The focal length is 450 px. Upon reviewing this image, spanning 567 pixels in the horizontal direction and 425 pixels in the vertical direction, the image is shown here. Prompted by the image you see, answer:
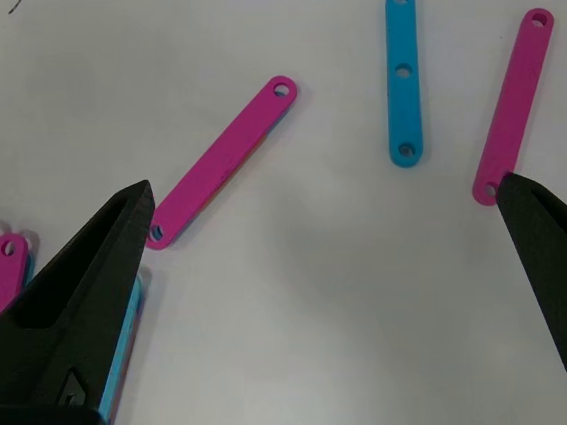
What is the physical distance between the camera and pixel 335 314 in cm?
25.0

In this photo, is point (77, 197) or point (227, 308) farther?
point (77, 197)

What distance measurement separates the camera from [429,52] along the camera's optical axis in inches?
10.83

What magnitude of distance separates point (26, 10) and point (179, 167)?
0.163 m

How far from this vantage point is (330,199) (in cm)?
26.3

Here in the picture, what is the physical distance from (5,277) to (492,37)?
32.4cm

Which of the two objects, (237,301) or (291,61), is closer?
(237,301)

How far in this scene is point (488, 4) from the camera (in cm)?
27.7

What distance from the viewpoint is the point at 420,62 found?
27.4 centimetres

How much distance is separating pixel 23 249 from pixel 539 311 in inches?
11.51

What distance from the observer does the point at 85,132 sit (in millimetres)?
288

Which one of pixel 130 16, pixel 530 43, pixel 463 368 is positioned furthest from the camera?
pixel 130 16

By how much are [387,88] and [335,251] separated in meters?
0.103

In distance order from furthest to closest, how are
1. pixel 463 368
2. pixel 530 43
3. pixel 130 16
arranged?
1. pixel 130 16
2. pixel 530 43
3. pixel 463 368

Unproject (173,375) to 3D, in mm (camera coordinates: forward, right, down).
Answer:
(252, -61, 91)

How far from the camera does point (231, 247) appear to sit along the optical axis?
0.864 feet

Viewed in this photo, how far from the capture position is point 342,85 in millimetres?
277

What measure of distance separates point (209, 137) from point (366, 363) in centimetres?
16.1

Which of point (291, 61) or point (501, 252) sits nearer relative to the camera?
point (501, 252)

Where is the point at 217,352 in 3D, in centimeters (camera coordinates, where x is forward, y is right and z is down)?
(25.2, -3.6, 7.8)

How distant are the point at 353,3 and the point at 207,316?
0.215 m

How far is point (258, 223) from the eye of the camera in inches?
10.42

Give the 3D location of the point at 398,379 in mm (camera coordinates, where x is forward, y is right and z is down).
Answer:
(240, 62, 89)
